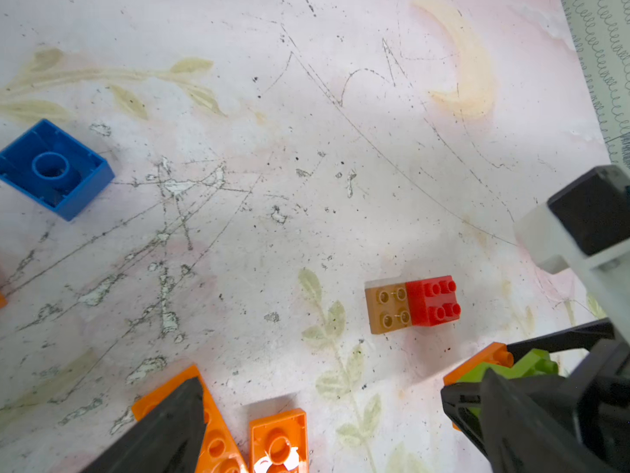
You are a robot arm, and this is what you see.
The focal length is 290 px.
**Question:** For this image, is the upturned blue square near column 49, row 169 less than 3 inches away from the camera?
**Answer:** no

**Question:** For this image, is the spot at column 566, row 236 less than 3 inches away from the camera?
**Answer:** no

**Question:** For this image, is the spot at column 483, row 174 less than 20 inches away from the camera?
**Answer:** yes

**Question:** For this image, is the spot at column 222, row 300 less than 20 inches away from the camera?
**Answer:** yes

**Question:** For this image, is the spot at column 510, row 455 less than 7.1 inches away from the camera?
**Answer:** yes

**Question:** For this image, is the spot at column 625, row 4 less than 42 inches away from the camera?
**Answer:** yes

